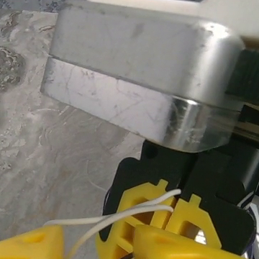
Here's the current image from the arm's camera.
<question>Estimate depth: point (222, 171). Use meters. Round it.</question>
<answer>About 0.10 m.</answer>
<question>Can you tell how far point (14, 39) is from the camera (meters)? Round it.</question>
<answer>About 0.47 m.</answer>
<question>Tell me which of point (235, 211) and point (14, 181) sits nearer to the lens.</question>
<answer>Point (235, 211).</answer>
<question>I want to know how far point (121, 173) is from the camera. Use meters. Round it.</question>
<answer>About 0.12 m.</answer>
